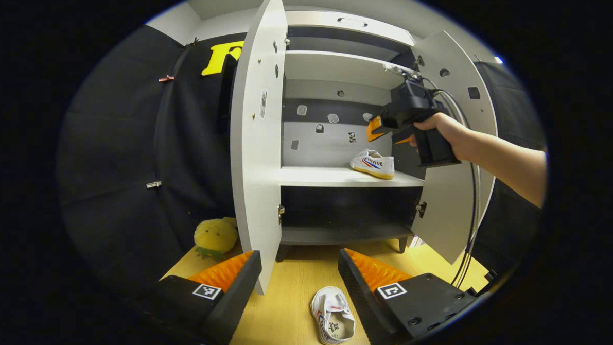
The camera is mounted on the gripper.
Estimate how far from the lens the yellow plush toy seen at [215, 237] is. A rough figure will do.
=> About 48 centimetres.
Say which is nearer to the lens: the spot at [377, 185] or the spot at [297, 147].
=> The spot at [377, 185].
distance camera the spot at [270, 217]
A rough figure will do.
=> About 31 centimetres.
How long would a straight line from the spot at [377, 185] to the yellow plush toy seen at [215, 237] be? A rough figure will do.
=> About 57 centimetres.
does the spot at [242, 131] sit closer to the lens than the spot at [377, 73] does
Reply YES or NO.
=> YES.
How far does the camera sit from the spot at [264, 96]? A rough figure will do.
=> About 23 centimetres.
